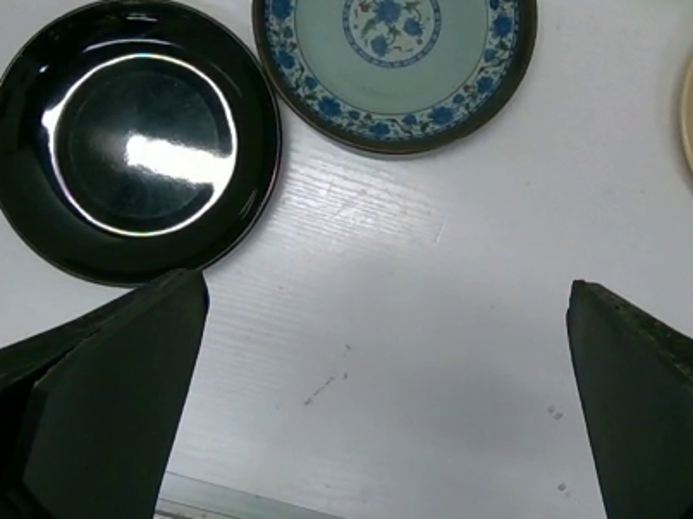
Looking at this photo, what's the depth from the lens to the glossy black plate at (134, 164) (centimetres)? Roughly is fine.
It's about 36 centimetres away.
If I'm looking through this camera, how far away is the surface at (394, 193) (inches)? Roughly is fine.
14 inches from the camera.
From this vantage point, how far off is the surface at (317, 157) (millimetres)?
366 millimetres, roughly.
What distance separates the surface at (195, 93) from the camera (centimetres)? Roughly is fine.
Somewhere near 36 centimetres.
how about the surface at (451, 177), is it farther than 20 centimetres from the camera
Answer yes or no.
yes
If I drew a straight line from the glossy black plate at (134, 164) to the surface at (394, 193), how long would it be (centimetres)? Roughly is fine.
The distance is about 14 centimetres.
